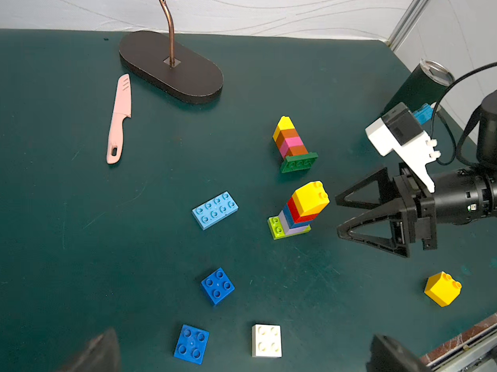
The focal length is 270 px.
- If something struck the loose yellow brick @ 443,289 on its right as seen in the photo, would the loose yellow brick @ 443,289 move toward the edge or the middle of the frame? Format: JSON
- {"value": "the middle"}
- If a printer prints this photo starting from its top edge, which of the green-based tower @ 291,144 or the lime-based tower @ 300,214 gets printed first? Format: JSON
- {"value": "the green-based tower"}
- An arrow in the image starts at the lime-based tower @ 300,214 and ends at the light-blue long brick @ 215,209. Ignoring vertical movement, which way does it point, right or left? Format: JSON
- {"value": "left"}
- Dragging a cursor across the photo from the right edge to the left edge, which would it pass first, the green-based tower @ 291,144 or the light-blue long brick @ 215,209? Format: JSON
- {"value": "the green-based tower"}
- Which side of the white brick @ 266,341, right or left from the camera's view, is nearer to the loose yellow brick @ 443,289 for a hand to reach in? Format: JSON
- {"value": "right"}
